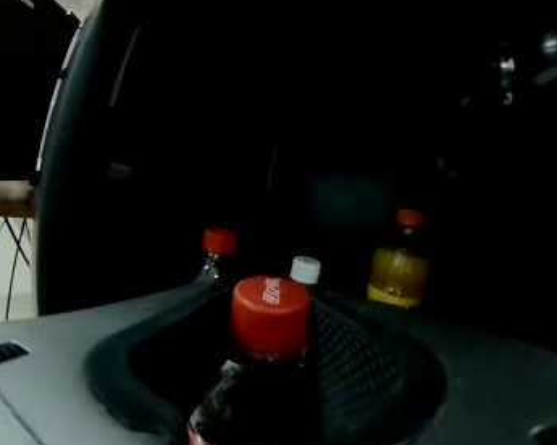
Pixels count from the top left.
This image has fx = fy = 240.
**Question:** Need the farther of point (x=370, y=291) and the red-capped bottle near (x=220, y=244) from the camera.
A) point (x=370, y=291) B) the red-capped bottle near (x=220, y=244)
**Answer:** A

